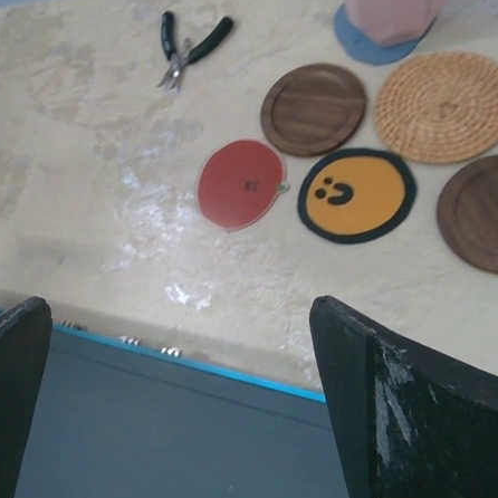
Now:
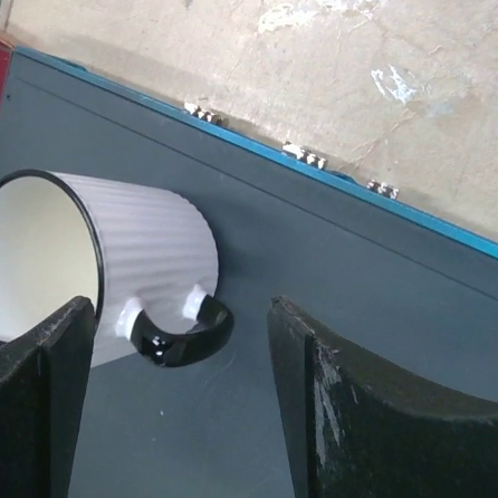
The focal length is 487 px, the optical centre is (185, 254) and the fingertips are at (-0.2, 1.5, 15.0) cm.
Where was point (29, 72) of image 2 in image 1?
out of view
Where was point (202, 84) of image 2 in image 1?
[71, 308]
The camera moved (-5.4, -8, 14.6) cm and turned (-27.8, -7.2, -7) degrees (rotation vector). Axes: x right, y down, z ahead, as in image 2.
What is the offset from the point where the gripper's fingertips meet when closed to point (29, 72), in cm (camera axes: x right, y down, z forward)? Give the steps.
Same point in image 1: out of view, so can't triangulate
Depth ≈ 32.2 cm
Right of the camera ≈ -10.4 cm
Down from the camera ≈ -12.2 cm
From the fingertips = (right, down, depth) - fingertips = (-10.4, -12.2, 32.2) - (-0.2, 1.5, 15.0) = (-10.2, -13.7, 17.2) cm
Between the fingers? no
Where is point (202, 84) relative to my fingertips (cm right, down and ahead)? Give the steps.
Same point in image 1: (71, 308)
Lens distortion: small
Corrected for the turn = (71, 308) rotated by (27.8, 7.2, 7) degrees = (138, 52)
Parallax in x = 138 - 202 = -64 px
Pixels from centre = 138 - 185 = -47 px
Depth = (focal length × move right - pixels from centre × move ahead) / parallax = (487 × (-5.4) - (-47) × 14.6) / (-64) = (-2629.8 - (-686.2)) / (-64) = -1943.6 / (-64) = 30.4 cm
Right of the camera = (x - centre x) × depth / focal length = (202 - 185) × 30.4 / 487 = 1.1 cm
Down from the camera = (y - centre y) × depth / focal length = (84 - 254) × 30.4 / 487 = -10.6 cm
From the fingertips = (right, down, depth) - fingertips = (1.1, -10.6, 30.4) - (-0.2, 1.5, 15.0) = (1.3, -12.1, 15.4) cm
Between the fingers? no
